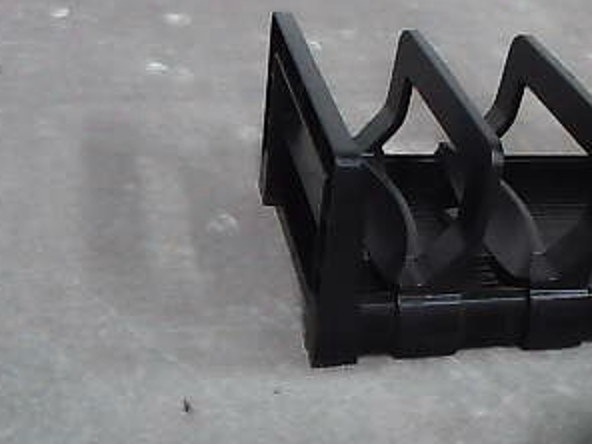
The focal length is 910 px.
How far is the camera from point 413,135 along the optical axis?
1.517 ft

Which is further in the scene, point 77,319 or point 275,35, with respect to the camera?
point 275,35

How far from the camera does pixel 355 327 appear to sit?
30.2 cm

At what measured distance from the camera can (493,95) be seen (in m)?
0.519

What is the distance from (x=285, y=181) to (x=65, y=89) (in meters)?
0.143

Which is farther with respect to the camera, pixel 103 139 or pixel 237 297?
pixel 103 139

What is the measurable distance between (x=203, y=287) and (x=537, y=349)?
0.124 metres

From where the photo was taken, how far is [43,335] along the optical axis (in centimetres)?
30.7

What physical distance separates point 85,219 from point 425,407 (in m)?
0.157

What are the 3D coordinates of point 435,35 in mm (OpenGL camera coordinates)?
(89, 118, -587)

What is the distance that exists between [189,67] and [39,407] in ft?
0.859

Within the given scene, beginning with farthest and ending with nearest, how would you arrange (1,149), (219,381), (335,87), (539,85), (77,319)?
1. (335,87)
2. (1,149)
3. (539,85)
4. (77,319)
5. (219,381)

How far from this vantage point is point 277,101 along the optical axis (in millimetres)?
368

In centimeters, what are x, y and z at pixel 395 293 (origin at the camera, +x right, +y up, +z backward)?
(3.4, -2.4, -31.0)

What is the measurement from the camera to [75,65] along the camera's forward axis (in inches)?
19.15

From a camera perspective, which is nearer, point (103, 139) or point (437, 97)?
point (437, 97)

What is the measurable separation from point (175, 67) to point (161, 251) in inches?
6.77

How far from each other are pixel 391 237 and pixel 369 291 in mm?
29

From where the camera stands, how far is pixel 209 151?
1.392ft

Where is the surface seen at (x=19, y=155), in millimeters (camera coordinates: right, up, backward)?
(-116, 27, -403)

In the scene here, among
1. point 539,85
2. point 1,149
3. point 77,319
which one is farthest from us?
point 1,149

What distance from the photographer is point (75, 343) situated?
305mm

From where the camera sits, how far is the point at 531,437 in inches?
11.17
